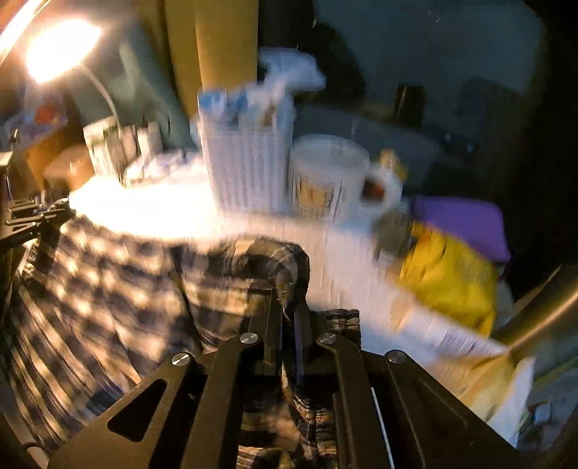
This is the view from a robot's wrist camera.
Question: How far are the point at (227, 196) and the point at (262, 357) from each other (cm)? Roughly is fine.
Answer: about 24 cm

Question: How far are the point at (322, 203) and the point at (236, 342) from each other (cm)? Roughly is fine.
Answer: about 21 cm

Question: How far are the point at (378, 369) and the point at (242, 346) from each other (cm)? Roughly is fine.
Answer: about 5 cm

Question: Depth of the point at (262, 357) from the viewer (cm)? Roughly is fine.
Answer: about 7 cm

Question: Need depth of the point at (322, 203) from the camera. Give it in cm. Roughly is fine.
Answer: about 25 cm

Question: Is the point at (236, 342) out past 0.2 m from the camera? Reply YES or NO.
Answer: NO

